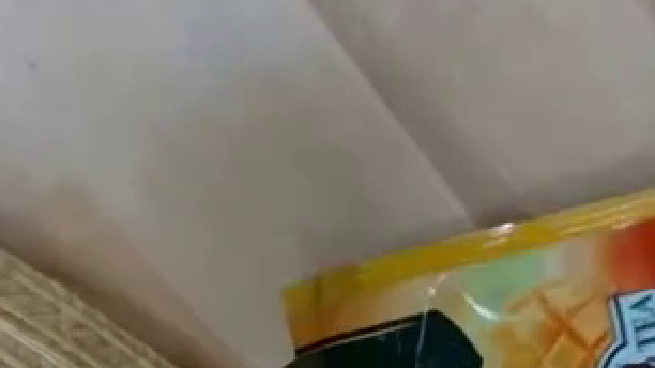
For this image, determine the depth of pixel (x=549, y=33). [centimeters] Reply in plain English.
Roughly 12 centimeters from the viewpoint.
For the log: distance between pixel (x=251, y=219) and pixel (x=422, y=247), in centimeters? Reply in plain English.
My estimate is 3 centimeters.
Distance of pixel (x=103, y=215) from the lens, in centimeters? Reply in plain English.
11 centimeters or so.
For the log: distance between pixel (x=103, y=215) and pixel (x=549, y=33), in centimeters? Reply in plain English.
It comes to 8 centimeters.
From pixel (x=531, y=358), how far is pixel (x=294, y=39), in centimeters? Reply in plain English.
About 7 centimeters, straight-line.
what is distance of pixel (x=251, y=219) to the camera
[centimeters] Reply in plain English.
12 centimeters, roughly.
